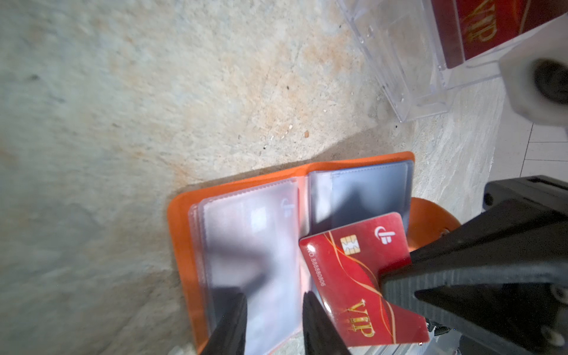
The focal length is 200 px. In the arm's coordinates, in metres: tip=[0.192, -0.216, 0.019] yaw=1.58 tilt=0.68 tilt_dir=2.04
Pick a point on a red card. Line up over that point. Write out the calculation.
Red card: pixel (348, 276)
Going straight down, the gripper lands at: (262, 294)
Error right in the image: about 0.048 m
Error up in the image: about 0.001 m
Image right, in the arm's axes = (cos(yaw), sin(yaw)) = (cos(1.58), sin(1.58)) = (-0.009, 1.000)
Image up, in the arm's axes = (-sin(yaw), cos(yaw)) = (-1.000, -0.009)
Move = error right * image right + error up * image up = 0.048 * (-0.009, 1.000) + 0.001 * (-1.000, -0.009) = (-0.001, 0.048) m
Target = tip + move = (0.192, -0.216) + (-0.001, 0.048) = (0.191, -0.168) m
Distance to move = sqrt((-0.001)^2 + 0.048^2) = 0.048 m
Lined up already (within 0.02 m)? 0.048 >= 0.02, so no
